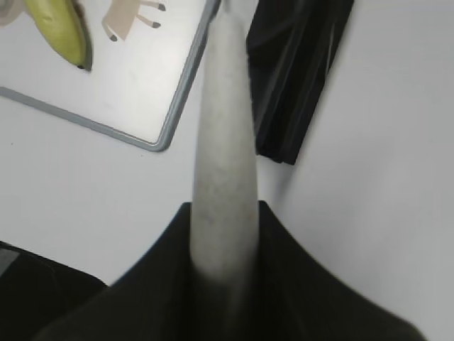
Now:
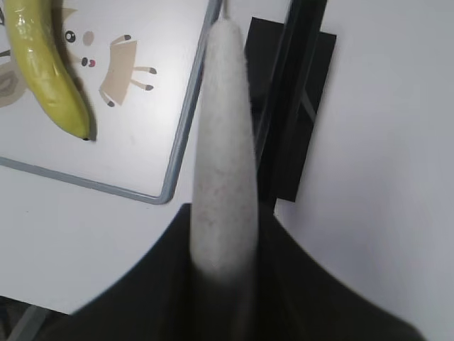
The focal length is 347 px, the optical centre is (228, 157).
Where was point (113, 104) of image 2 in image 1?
[115, 39]
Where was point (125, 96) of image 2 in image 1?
[129, 31]
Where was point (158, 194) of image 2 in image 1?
[155, 140]
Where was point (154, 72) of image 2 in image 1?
[163, 9]
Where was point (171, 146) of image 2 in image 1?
[173, 90]
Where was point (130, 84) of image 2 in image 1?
[136, 19]
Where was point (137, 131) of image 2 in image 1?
[139, 70]
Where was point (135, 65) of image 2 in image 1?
[142, 1]
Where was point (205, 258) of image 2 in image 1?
moved
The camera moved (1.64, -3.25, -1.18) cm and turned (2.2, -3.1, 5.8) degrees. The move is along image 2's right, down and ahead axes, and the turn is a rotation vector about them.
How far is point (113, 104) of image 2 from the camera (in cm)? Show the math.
Match in image 1: (115, 39)
Lens distortion: small
Corrected for the turn = (115, 39) rotated by (-2.2, 3.1, -5.8) degrees = (126, 66)
Parallax in y = 66 - 104 = -38 px
Pixels from centre = 66 - 157 = -91 px
Depth = (focal length * move down - pixels from centre * move ahead) / parallax = (347 * (-3.25) - (-91) * (-1.18)) / (-38) = (-1127.75 - 107.38) / (-38) = -1235.13 / (-38) = 32.5 cm
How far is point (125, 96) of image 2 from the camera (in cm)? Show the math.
Match in image 1: (129, 31)
Lens distortion: small
Corrected for the turn = (129, 31) rotated by (-2.2, 3.1, -5.8) degrees = (139, 57)
Parallax in y = 57 - 96 = -39 px
Pixels from centre = 57 - 157 = -100 px
Depth = (focal length * move down - pixels from centre * move ahead) / parallax = (347 * (-3.25) - (-100) * (-1.18)) / (-39) = (-1127.75 - 118) / (-39) = -1245.75 / (-39) = 31.9 cm
